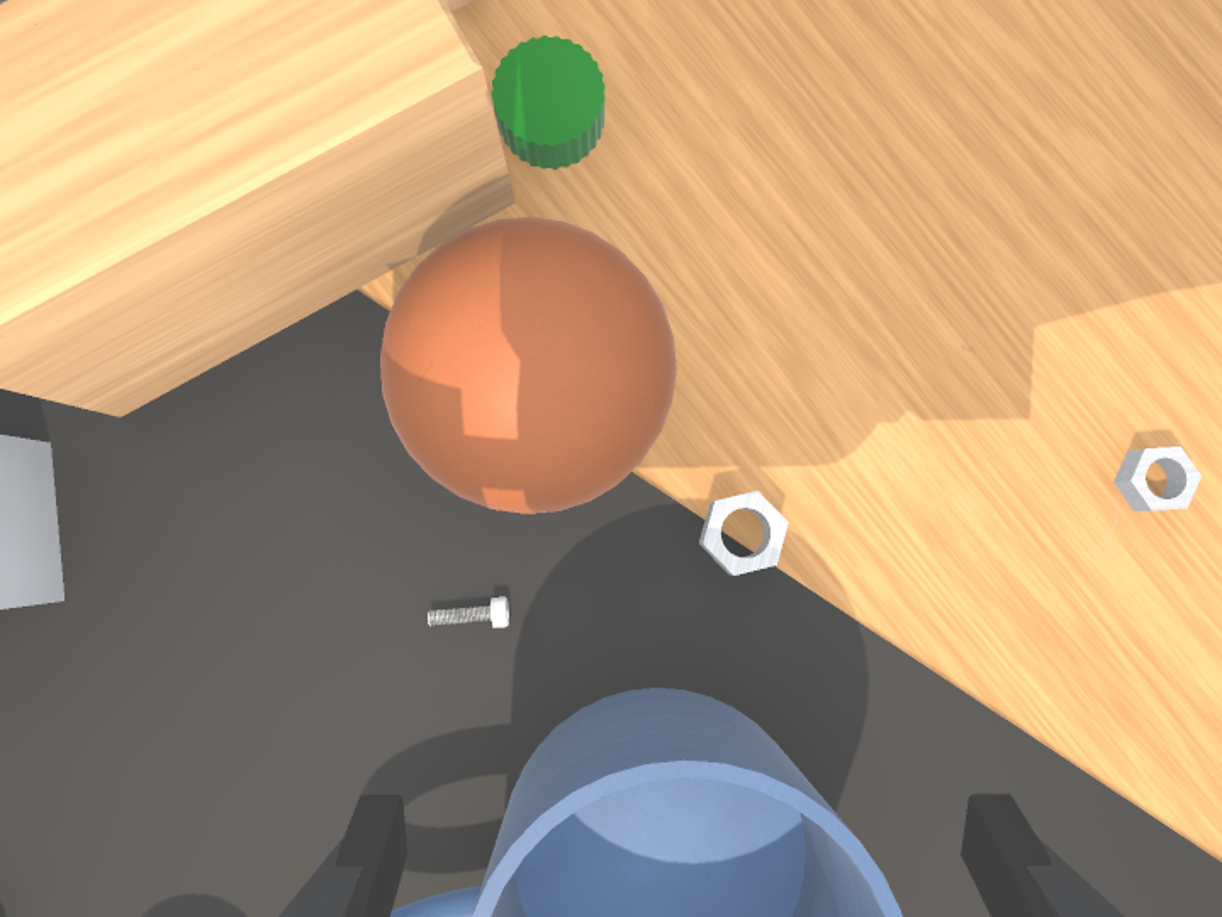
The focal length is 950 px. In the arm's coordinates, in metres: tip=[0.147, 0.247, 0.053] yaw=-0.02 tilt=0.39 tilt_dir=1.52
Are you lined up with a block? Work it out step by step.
Block: pixel (219, 175)
Where the gripper would land: (643, 688)
Offset right in the picture ≈ -0.082 m
Offset up in the picture ≈ 0.105 m
Picture right, in the arm's axes = (cos(yaw), sin(yaw)) = (cos(-0.02), sin(-0.02)) = (1.000, -0.020)
Picture up, in the arm's axes = (-sin(yaw), cos(yaw)) = (0.020, 1.000)
Move = offset right × picture right + offset up × picture up = -0.082 × (1.000, -0.020) + 0.105 × (0.020, 1.000) = (-0.080, 0.107) m
Target = tip + move = (0.147, 0.247) + (-0.080, 0.107) = (0.067, 0.354) m
Distance to move = √((-0.080)² + 0.107²) = 0.134 m
Lined up (within 0.02 m)? 0.134 ≥ 0.02, so no
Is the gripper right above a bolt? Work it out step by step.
Bolt: pixel (474, 613)
Where the gripper would land: (643, 688)
Offset right in the picture ≈ -0.043 m
Offset up in the picture ≈ 0.019 m
Picture right, in the arm's axes = (cos(yaw), sin(yaw)) = (cos(-0.02), sin(-0.02)) = (1.000, -0.020)
Picture up, in the arm's axes = (-sin(yaw), cos(yaw)) = (0.020, 1.000)
Move = offset right × picture right + offset up × picture up = -0.043 × (1.000, -0.020) + 0.019 × (0.020, 1.000) = (-0.043, 0.020) m
Target = tip + move = (0.147, 0.247) + (-0.043, 0.020) = (0.104, 0.267) m
Distance to move = √((-0.043)² + 0.020²) = 0.047 m
Lined up (within 0.02 m)? 0.047 ≥ 0.02, so no
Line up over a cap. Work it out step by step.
Cap: pixel (549, 102)
Where the gripper would land: (643, 688)
Offset right in the picture ≈ -0.025 m
Offset up in the picture ≈ 0.149 m
Picture right, in the arm's axes = (cos(yaw), sin(yaw)) = (cos(-0.02), sin(-0.02)) = (1.000, -0.020)
Picture up, in the arm's axes = (-sin(yaw), cos(yaw)) = (0.020, 1.000)
Move = offset right × picture right + offset up × picture up = -0.025 × (1.000, -0.020) + 0.149 × (0.020, 1.000) = (-0.022, 0.149) m
Target = tip + move = (0.147, 0.247) + (-0.022, 0.149) = (0.125, 0.396) m
Distance to move = √((-0.022)² + 0.149²) = 0.151 m
Already lined up (within 0.02 m)? 0.151 ≥ 0.02, so no
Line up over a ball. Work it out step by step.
Ball: pixel (528, 365)
Where the gripper would land: (643, 688)
Offset right in the picture ≈ -0.025 m
Offset up in the picture ≈ 0.072 m
Picture right, in the arm's axes = (cos(yaw), sin(yaw)) = (cos(-0.02), sin(-0.02)) = (1.000, -0.020)
Picture up, in the arm's axes = (-sin(yaw), cos(yaw)) = (0.020, 1.000)
Move = offset right × picture right + offset up × picture up = -0.025 × (1.000, -0.020) + 0.072 × (0.020, 1.000) = (-0.024, 0.072) m
Target = tip + move = (0.147, 0.247) + (-0.024, 0.072) = (0.123, 0.319) m
Distance to move = √((-0.024)² + 0.072²) = 0.076 m
Already lined up (within 0.02 m)? 0.076 ≥ 0.02, so no
